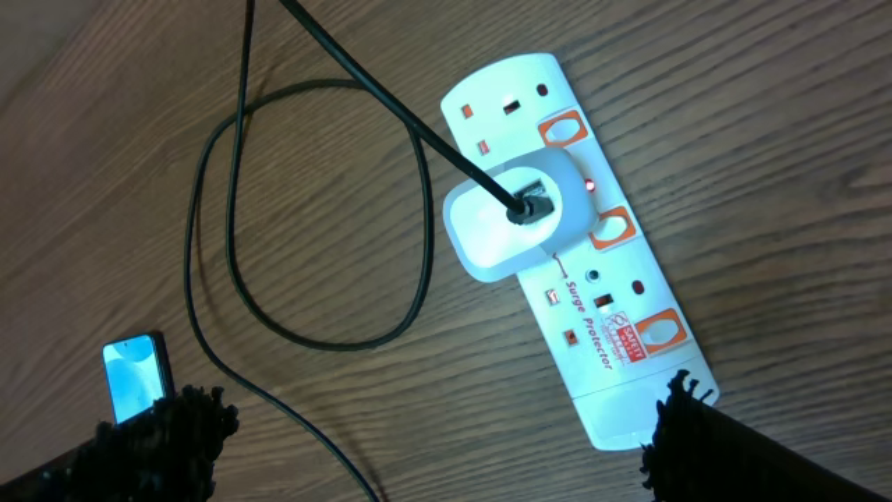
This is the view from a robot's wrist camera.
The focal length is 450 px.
**Question:** Looking at the image, how far left or right of the fingertips is the socket near (612, 321)? I need it in cm. Roughly is fine. Format: JSON Use signs: + is left.
**Answer:** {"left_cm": -8}

**Question:** Is the gripper going to be short of the socket near (612, 321) even after moving 20 cm in the direction it points? Format: JSON
**Answer:** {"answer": false}

